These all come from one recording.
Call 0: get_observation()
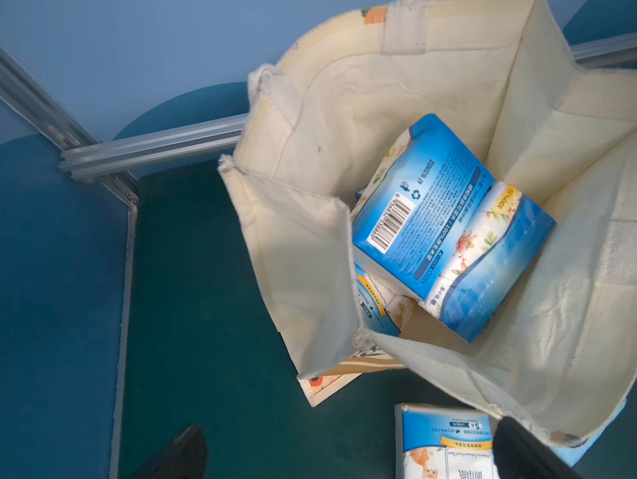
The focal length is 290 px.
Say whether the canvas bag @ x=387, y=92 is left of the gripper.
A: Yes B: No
B: No
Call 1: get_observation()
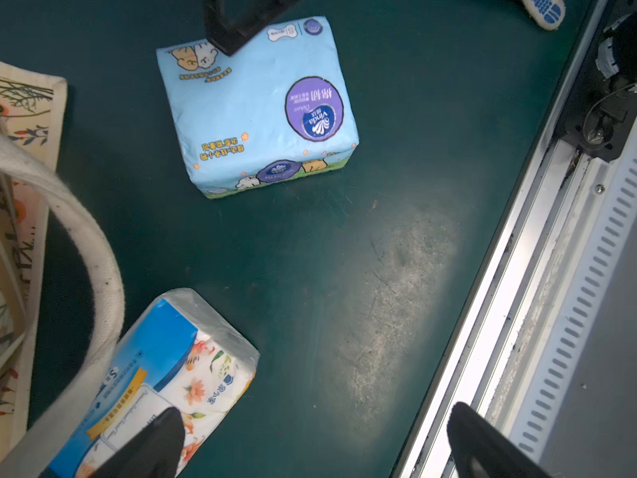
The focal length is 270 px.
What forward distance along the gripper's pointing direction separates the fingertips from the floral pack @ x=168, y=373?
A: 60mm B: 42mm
A: 60mm
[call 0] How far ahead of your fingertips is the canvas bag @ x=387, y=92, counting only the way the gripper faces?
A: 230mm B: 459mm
A: 230mm
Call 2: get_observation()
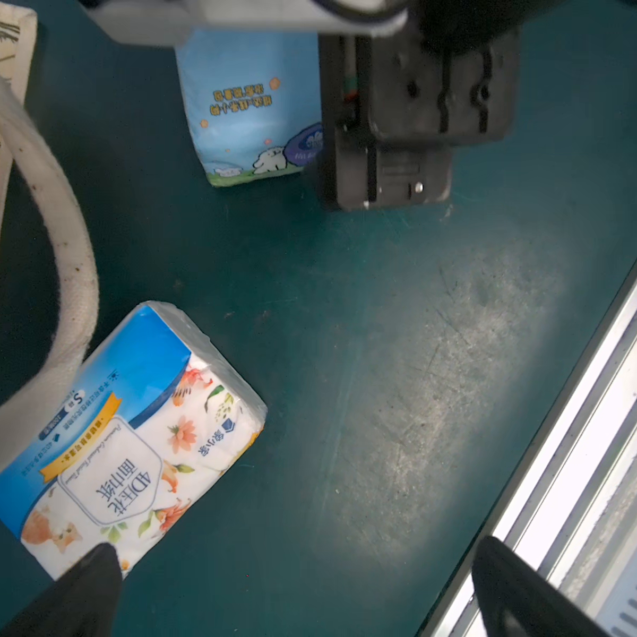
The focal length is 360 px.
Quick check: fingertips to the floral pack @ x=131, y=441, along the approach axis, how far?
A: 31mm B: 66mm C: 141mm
B: 66mm
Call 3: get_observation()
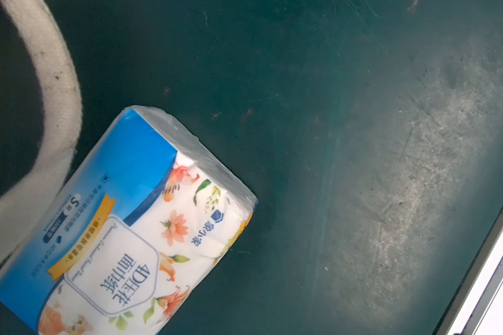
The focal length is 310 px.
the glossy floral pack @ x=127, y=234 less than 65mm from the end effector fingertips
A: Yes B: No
B: No
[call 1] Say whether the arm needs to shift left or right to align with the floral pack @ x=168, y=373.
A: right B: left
B: left
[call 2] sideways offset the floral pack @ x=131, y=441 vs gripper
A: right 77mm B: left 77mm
B: left 77mm
